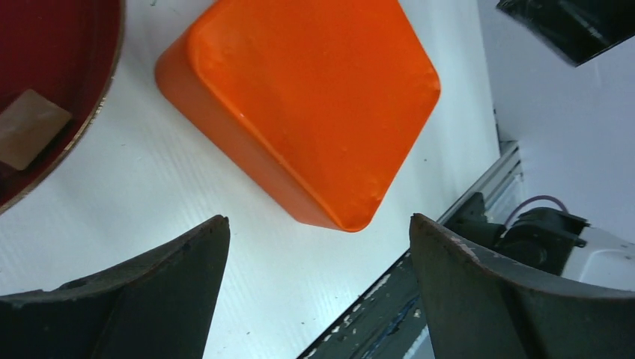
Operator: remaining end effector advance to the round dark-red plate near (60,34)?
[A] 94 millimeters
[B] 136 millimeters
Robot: [A]
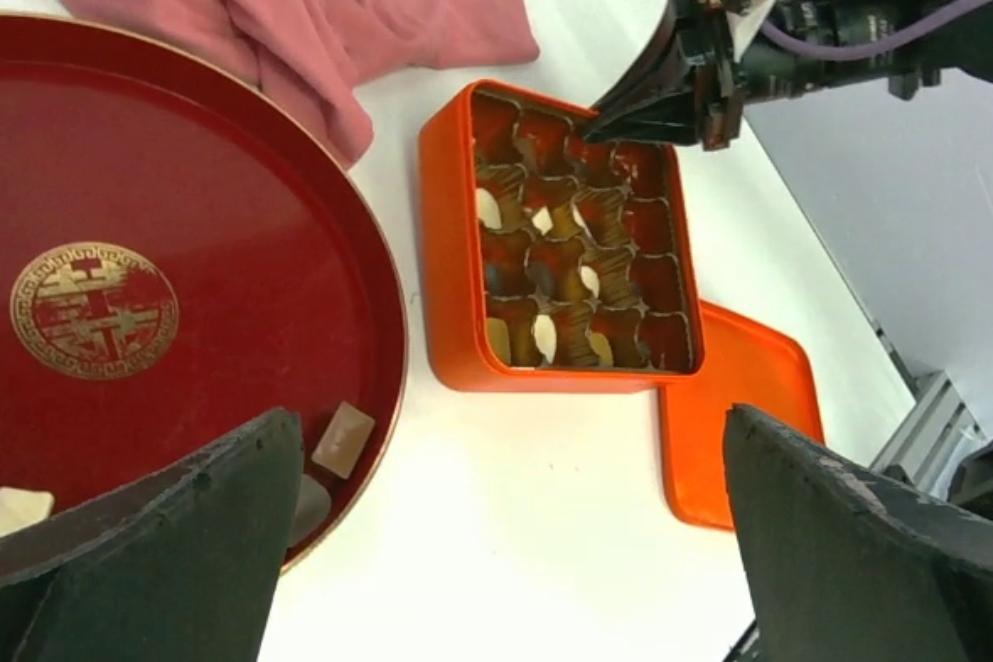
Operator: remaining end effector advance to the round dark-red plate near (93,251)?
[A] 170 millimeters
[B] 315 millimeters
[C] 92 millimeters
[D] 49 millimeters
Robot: [A]
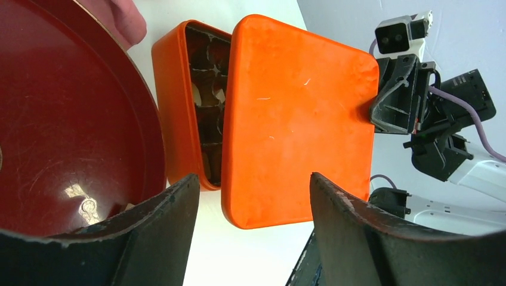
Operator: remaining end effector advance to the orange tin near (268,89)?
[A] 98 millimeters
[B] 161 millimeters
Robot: [A]
